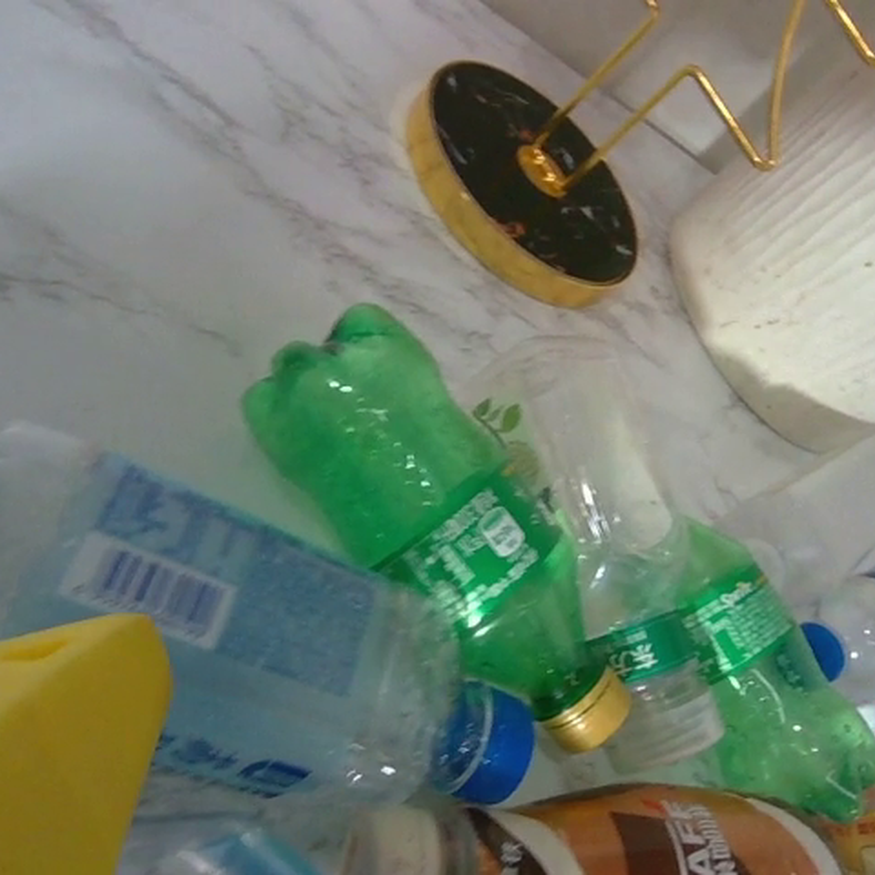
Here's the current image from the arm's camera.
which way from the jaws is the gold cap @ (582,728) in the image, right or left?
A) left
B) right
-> B) right
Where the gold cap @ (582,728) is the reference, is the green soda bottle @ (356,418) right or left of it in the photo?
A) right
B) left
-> B) left
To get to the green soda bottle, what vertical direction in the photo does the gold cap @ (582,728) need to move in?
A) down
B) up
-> B) up
